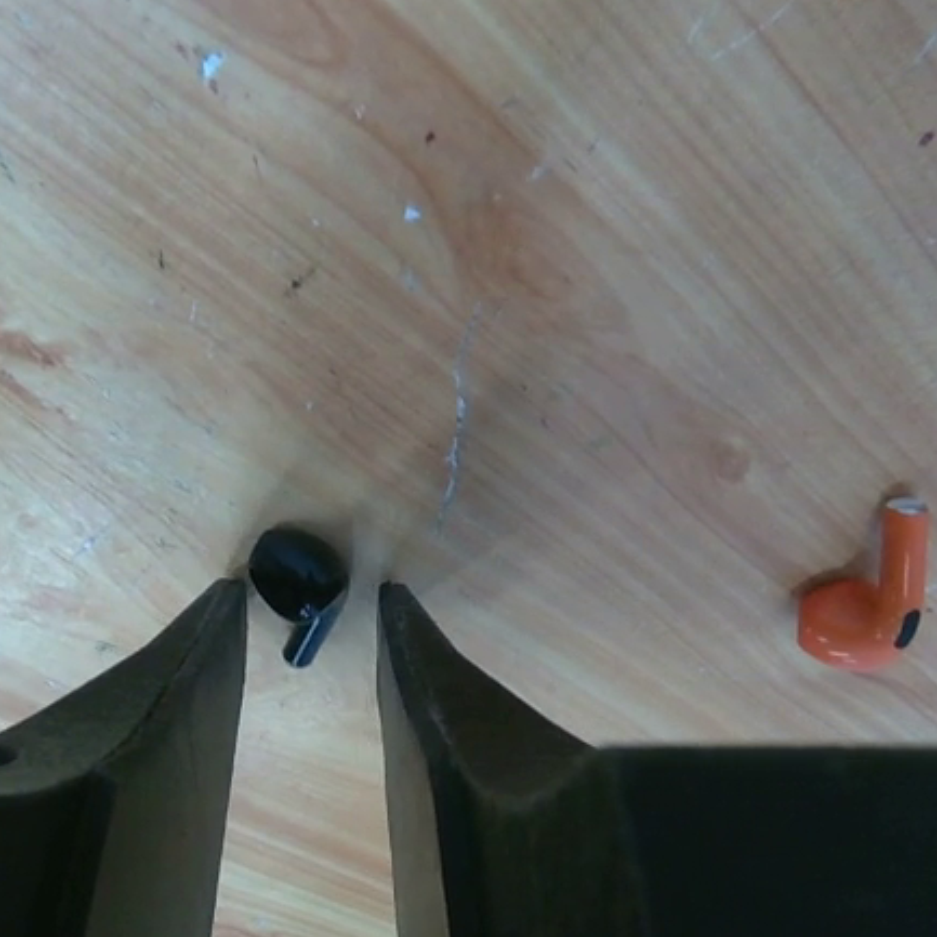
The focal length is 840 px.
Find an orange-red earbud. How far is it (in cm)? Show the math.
Location: (862, 613)
Edges: (816, 659), (926, 540)
Apparent size = √((926 - 816)² + (659 - 540)²) = 162 px
Actual size ≈ 2.7 cm
Distance from the camera = focal length · actual size / apparent size = 840 · 2.7 / 162 = 14.0 cm
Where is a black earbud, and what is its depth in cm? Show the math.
Location: (299, 568)
Edges: (268, 605), (348, 571)
Apparent size = √((348 - 268)² + (605 - 571)²) = 87 px
Actual size ≈ 1.5 cm
Distance from the camera = focal length · actual size / apparent size = 840 · 1.5 / 87 = 14.5 cm
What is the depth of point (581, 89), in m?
0.097
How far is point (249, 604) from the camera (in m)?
0.155
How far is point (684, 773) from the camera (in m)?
0.034
